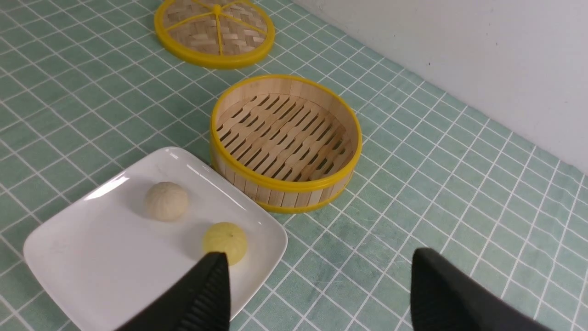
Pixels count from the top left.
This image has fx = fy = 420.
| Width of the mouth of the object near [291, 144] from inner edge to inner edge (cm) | 21.6 |
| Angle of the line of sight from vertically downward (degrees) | 41 |
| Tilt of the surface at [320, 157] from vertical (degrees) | 88 |
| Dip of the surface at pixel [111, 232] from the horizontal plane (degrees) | 1 |
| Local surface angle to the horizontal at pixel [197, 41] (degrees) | 9 |
